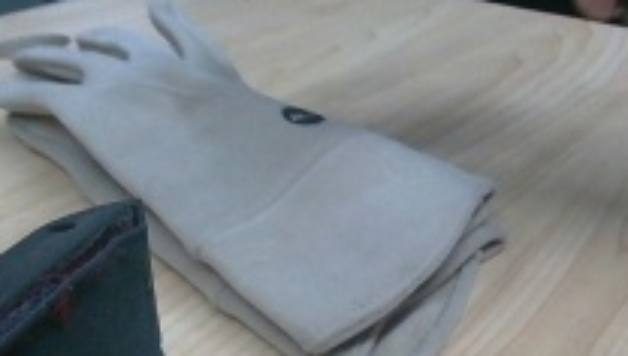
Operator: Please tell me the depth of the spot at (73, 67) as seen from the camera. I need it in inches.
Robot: 11.4 inches.
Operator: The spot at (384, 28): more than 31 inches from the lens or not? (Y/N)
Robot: N.
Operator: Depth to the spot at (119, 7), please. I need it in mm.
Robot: 524 millimeters.
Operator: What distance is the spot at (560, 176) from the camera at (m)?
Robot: 0.255 meters.
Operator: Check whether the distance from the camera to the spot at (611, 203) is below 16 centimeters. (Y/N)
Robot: N.
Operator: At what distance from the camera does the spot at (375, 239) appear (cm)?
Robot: 19.3 centimeters.
